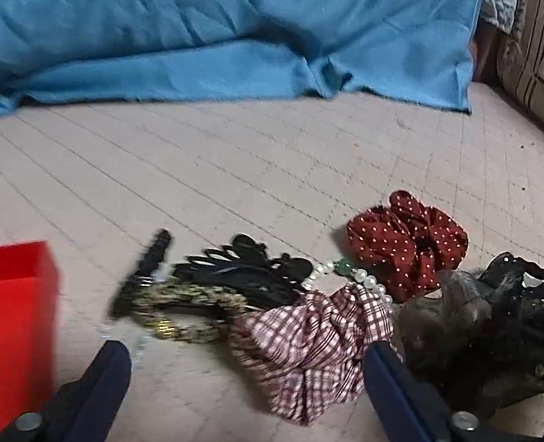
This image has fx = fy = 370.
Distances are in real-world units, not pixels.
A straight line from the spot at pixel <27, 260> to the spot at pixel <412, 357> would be 251mm long.
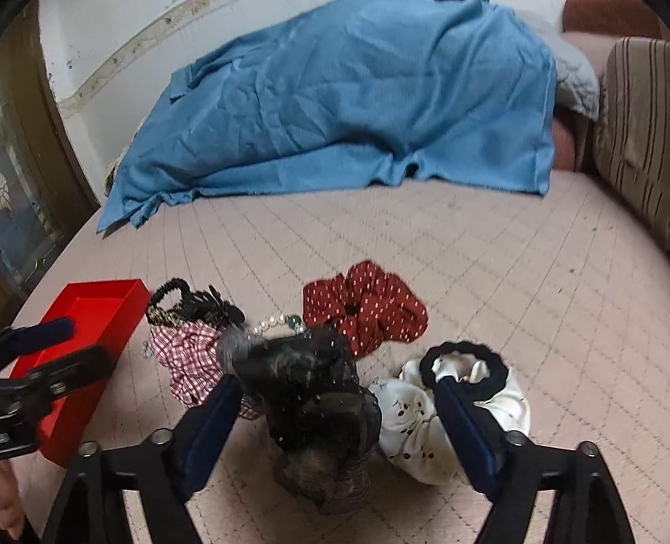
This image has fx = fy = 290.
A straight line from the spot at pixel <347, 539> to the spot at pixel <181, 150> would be 638mm long.
